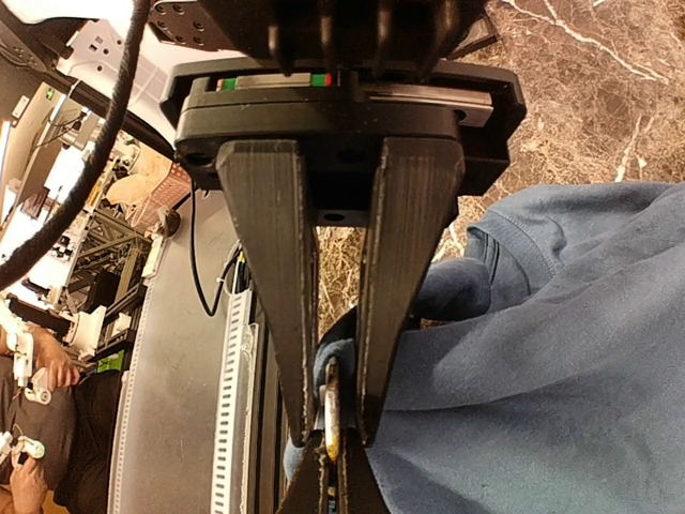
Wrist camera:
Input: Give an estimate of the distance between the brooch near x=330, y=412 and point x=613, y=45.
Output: Around 39.4 cm
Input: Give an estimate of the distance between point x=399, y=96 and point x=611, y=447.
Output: Around 20.2 cm
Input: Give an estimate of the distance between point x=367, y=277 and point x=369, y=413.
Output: Around 3.6 cm
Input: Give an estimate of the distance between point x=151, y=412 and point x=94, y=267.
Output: Around 332.9 cm
